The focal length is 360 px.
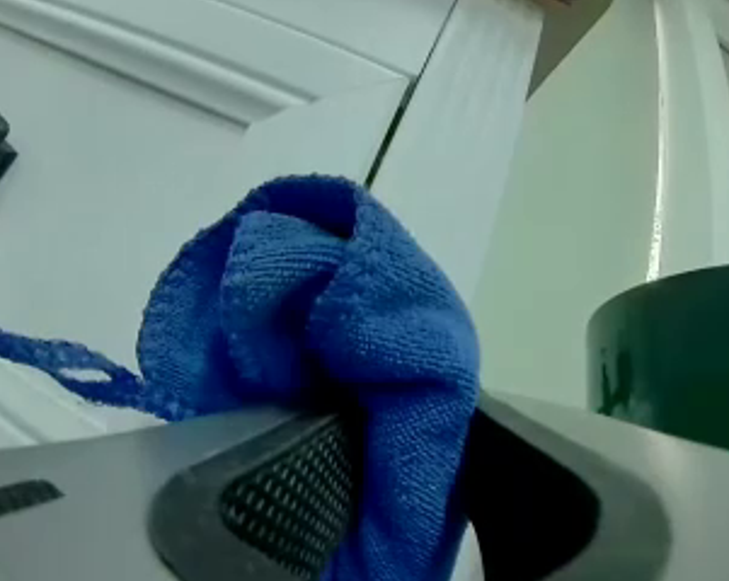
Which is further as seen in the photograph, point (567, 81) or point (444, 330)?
point (567, 81)

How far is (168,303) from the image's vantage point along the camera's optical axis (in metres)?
0.103

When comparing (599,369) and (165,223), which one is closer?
(165,223)

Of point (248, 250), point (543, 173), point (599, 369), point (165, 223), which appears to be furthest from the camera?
point (543, 173)

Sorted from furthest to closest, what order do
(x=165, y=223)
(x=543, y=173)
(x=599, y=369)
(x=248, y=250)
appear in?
(x=543, y=173) > (x=599, y=369) > (x=165, y=223) > (x=248, y=250)

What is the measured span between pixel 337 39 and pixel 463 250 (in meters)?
0.109

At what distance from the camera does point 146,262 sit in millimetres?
126

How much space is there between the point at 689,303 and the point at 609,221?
2.865 ft

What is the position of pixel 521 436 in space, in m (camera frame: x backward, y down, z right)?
(-0.073, 0.032, 0.032)

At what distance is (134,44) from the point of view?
0.408ft

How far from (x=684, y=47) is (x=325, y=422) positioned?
76.84 inches

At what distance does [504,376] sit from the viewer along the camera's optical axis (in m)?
0.856

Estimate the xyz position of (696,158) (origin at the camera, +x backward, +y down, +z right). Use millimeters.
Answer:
(-899, -406, 1146)

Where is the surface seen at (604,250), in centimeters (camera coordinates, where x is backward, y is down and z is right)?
(-97.1, -9.6, 72.8)

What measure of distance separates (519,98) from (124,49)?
183 millimetres

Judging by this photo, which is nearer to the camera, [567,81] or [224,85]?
[224,85]

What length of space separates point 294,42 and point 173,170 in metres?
0.074

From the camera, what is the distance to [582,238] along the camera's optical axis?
3.159 ft

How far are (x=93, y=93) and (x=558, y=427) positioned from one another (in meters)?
0.203

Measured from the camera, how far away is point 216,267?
104mm

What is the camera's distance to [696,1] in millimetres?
1009

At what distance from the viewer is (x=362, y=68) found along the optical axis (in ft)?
0.450

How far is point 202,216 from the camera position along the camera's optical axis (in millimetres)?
129
